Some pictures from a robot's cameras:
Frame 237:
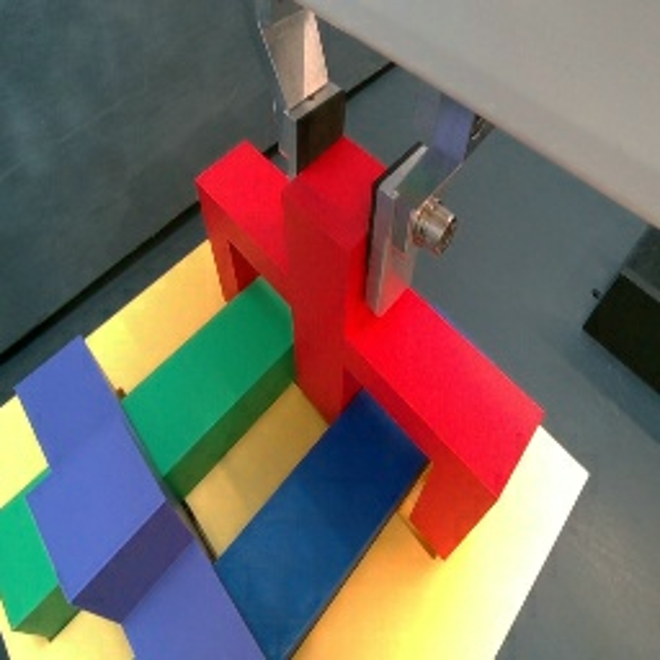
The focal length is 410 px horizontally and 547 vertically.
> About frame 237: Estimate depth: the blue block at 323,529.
I'd say 16.1 centimetres.
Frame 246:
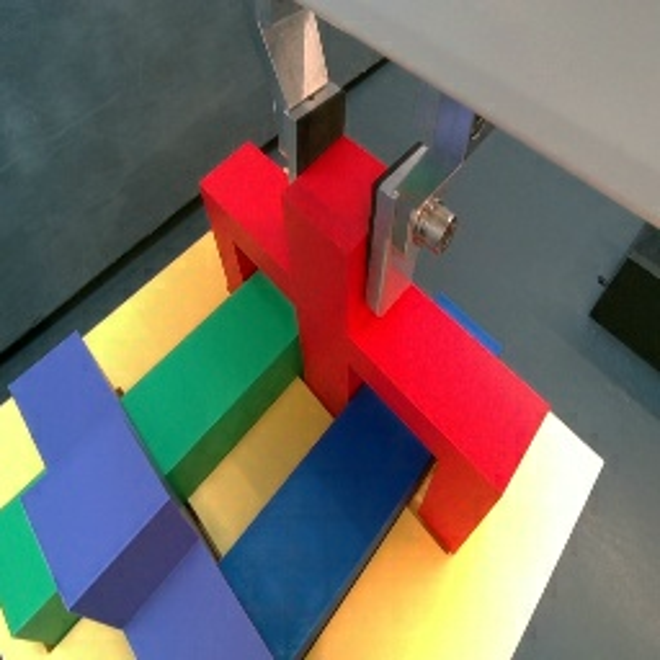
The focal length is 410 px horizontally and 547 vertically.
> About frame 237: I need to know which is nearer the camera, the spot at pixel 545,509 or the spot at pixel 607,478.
The spot at pixel 545,509.
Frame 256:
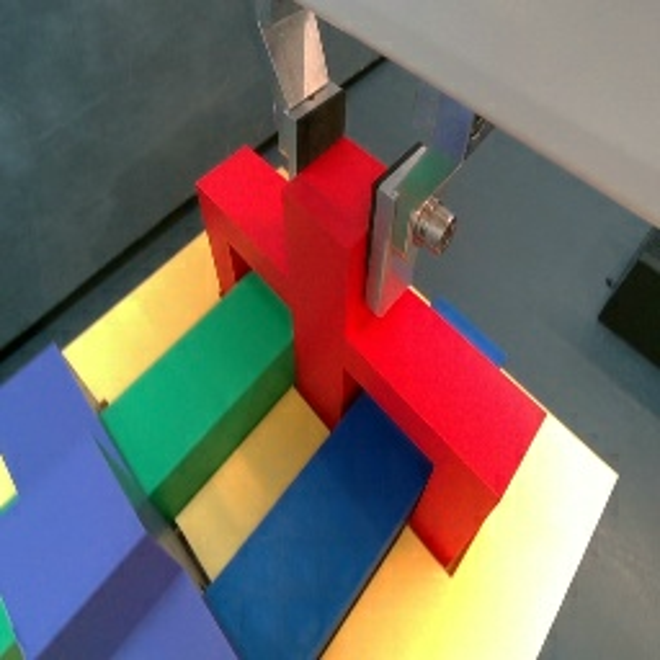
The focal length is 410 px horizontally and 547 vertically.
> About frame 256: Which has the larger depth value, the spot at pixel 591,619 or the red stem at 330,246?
Looks like the spot at pixel 591,619.
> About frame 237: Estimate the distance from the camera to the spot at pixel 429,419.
Its depth is about 13.0 centimetres.
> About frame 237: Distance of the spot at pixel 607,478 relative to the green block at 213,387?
My estimate is 24.4 centimetres.
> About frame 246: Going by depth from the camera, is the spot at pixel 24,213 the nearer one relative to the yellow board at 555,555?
Nope.
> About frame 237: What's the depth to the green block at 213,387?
It's about 18.7 centimetres away.
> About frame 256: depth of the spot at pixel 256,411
I'd say 18.8 centimetres.
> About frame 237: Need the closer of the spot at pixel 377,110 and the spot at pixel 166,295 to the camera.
the spot at pixel 166,295
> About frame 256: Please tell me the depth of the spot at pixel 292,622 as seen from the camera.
It's 13.4 centimetres away.
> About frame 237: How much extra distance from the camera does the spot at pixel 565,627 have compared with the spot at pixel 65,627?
About 4.6 centimetres.
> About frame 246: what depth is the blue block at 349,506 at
The depth is 15.8 centimetres.
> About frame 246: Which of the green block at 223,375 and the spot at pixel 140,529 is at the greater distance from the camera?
The more distant is the green block at 223,375.
